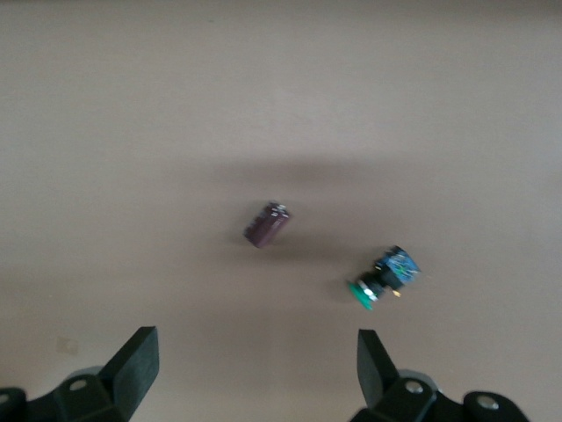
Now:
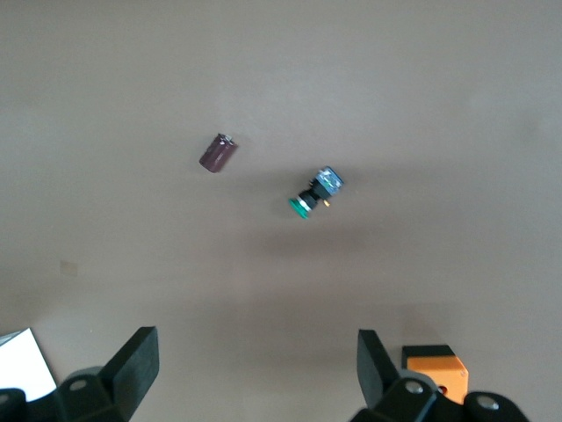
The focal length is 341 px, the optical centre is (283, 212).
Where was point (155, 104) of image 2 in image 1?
[193, 159]
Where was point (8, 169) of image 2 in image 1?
[1, 225]
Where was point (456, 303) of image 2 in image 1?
[535, 410]
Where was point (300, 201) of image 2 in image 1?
[365, 289]
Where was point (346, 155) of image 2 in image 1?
[421, 234]
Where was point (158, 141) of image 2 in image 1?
[192, 205]
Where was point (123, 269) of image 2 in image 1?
hidden
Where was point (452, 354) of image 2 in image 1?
out of view
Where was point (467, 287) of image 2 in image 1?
[551, 393]
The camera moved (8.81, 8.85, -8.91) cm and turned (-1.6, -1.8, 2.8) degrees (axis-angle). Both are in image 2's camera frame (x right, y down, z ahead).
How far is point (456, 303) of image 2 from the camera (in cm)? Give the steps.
Match in image 1: (535, 410)
Lens distortion: small
Corrected for the turn = (535, 410) rotated by (1.6, 1.8, -2.8) degrees = (557, 389)
Shift in x = 557 - 456 = 101 px
Pixels from centre = 557 - 283 = 274 px
Depth = (focal length * move right - pixels from centre * move ahead) / shift = (341 * 8.81 - 274 * (-8.91)) / 101 = (3004.21 - (-2441.34)) / 101 = 5445.55 / 101 = 53.9 cm
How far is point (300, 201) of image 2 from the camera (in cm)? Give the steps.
Match in image 1: (365, 289)
Lens distortion: small
Corrected for the turn = (365, 289) rotated by (1.6, 1.8, -2.8) degrees = (379, 275)
Shift in x = 379 - 300 = 79 px
Pixels from centre = 379 - 283 = 96 px
Depth = (focal length * move right - pixels from centre * move ahead) / shift = (341 * 8.81 - 96 * (-8.91)) / 79 = (3004.21 - (-855.36)) / 79 = 3859.57 / 79 = 48.9 cm
